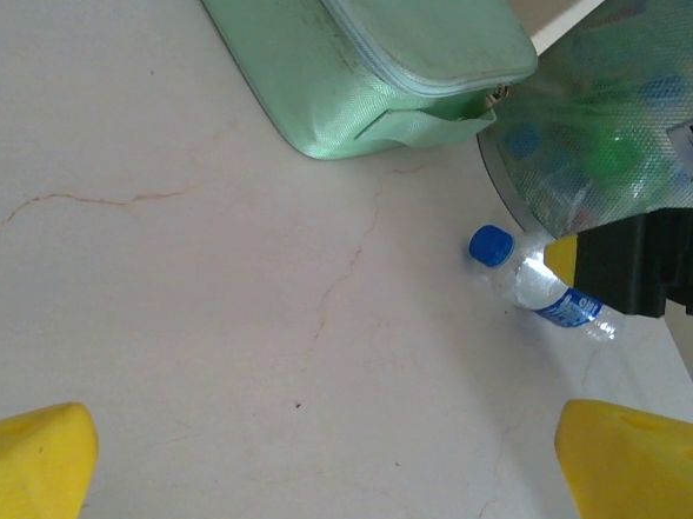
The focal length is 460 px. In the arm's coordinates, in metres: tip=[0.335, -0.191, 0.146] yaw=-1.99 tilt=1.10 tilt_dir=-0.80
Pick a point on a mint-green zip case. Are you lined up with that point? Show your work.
Mint-green zip case: at (361, 62)
Where the gripper would land if it went straight down: (135, 474)
Error right in the image ≈ 0.058 m
Error up in the image ≈ 0.203 m
Image right, in the arm's axes = (cos(yaw), sin(yaw)) = (cos(-1.99), sin(-1.99)) = (-0.407, -0.913)
Image up, in the arm's axes = (-sin(yaw), cos(yaw)) = (0.913, -0.407)
Move = error right * image right + error up * image up = 0.058 * (-0.407, -0.913) + 0.203 * (0.913, -0.407) = (0.162, -0.136) m
Goal = tip + move = (0.335, -0.191) + (0.162, -0.136) = (0.497, -0.327) m
Distance to move = sqrt(0.162^2 + (-0.136)^2) = 0.212 m
Lined up (within 0.02 m)? 0.212 >= 0.02, so no
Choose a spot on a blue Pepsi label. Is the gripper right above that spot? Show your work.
Blue Pepsi label: at (573, 310)
Where the gripper would land if it went straight down: (135, 474)
Error right in the image ≈ 0.294 m
Error up in the image ≈ 0.126 m
Image right, in the arm's axes = (cos(yaw), sin(yaw)) = (cos(-1.99), sin(-1.99)) = (-0.407, -0.913)
Image up, in the arm's axes = (-sin(yaw), cos(yaw)) = (0.913, -0.407)
Move = error right * image right + error up * image up = 0.294 * (-0.407, -0.913) + 0.126 * (0.913, -0.407) = (-0.005, -0.320) m
Goal = tip + move = (0.335, -0.191) + (-0.005, -0.320) = (0.330, -0.511) m
Distance to move = sqrt((-0.005)^2 + (-0.320)^2) = 0.320 m
Lined up (within 0.02 m)? 0.320 >= 0.02, so no
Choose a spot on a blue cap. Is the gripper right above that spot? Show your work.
Blue cap: at (493, 245)
Where the gripper would land if it went straight down: (135, 474)
Error right in the image ≈ 0.222 m
Error up in the image ≈ 0.165 m
Image right, in the arm's axes = (cos(yaw), sin(yaw)) = (cos(-1.99), sin(-1.99)) = (-0.407, -0.913)
Image up, in the arm's axes = (-sin(yaw), cos(yaw)) = (0.913, -0.407)
Move = error right * image right + error up * image up = 0.222 * (-0.407, -0.913) + 0.165 * (0.913, -0.407) = (0.060, -0.270) m
Goal = tip + move = (0.335, -0.191) + (0.060, -0.270) = (0.395, -0.461) m
Distance to move = sqrt(0.060^2 + (-0.270)^2) = 0.277 m
Lined up (within 0.02 m)? 0.277 >= 0.02, so no
